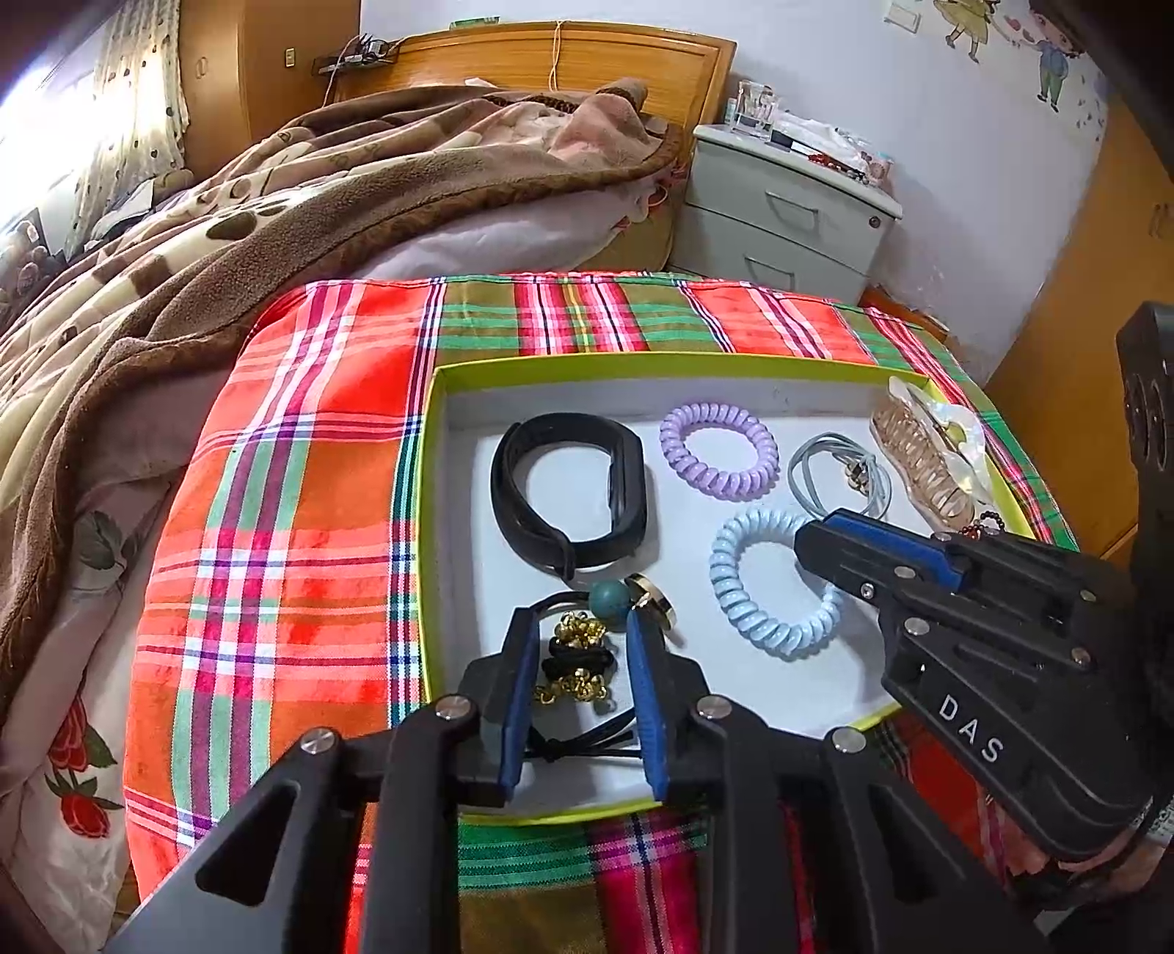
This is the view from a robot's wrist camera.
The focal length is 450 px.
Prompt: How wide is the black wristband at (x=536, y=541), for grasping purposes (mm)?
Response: Around 51 mm

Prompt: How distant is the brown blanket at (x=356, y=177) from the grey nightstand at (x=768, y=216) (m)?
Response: Around 0.687 m

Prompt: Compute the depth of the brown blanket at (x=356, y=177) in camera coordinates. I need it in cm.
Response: Around 32.6 cm

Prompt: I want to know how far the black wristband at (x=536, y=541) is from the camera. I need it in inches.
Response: Around 5.5 in

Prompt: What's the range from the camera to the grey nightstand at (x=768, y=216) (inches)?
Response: Around 25.7 in

